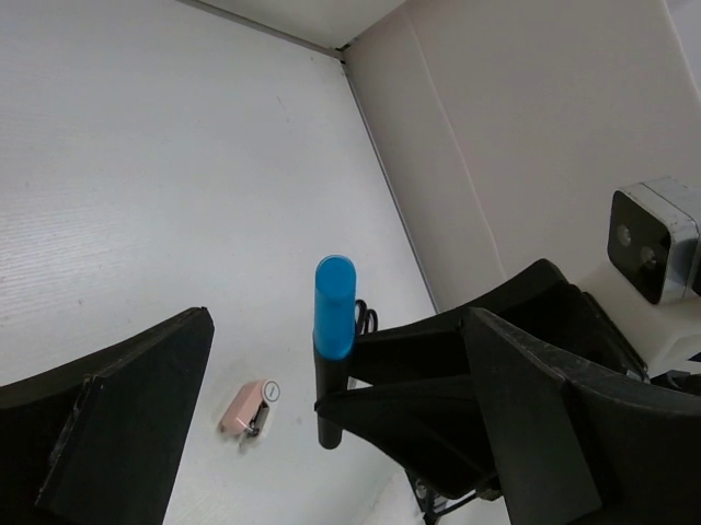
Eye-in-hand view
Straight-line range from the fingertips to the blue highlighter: 1.2 centimetres.
